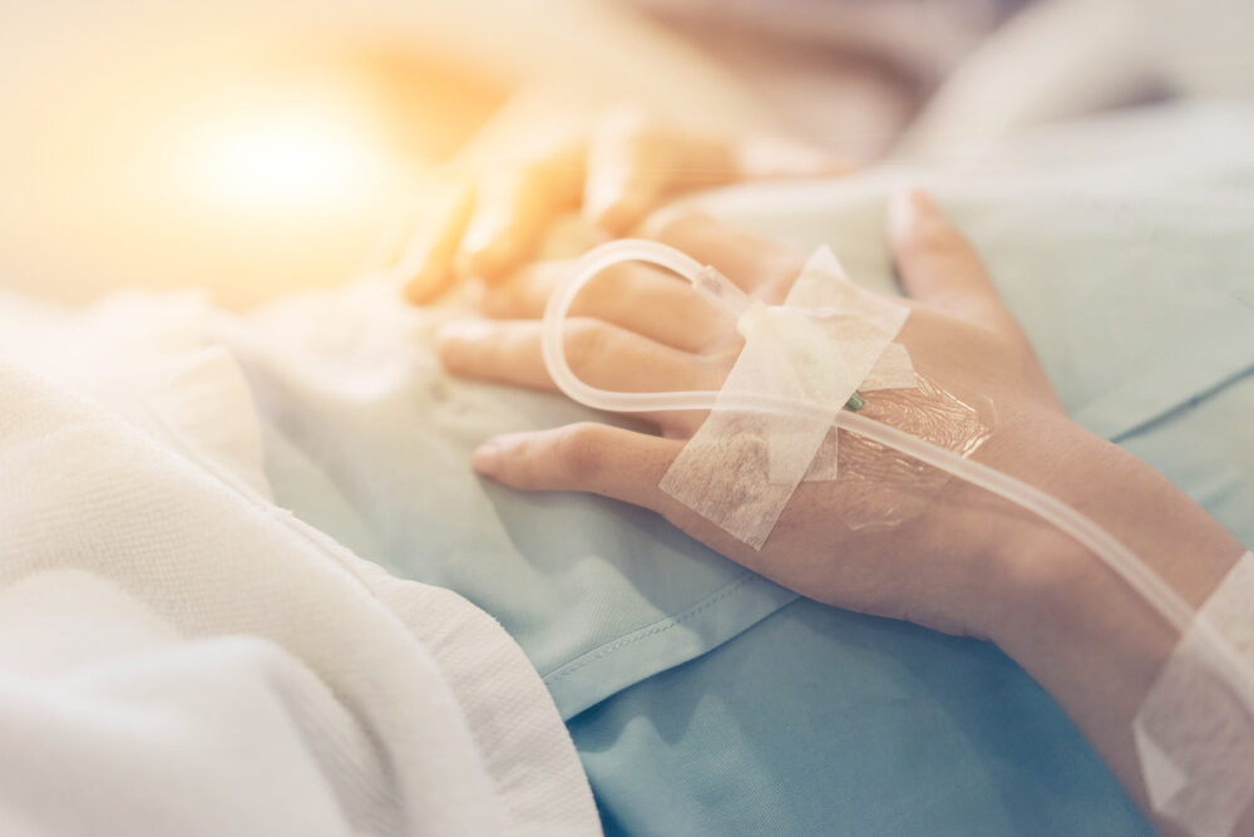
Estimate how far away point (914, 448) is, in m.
0.446
